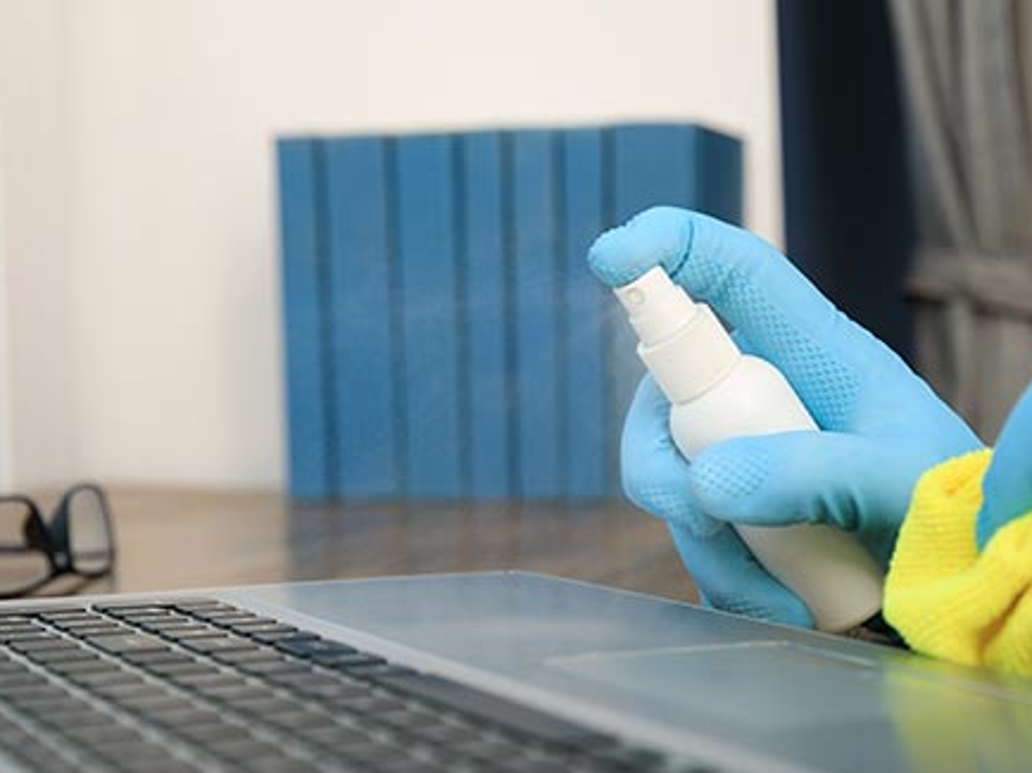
How far from pixel (493, 53) is the blue rubber glove at (774, 464) (metres)? Leave out the unit.
1.35
distance camera the blue rubber glove at (774, 464)
(in metres) Leave out the unit.
0.91
How far off is the blue book at (538, 312) from whoever took this picture (metres)? Leave out the unit.
2.03
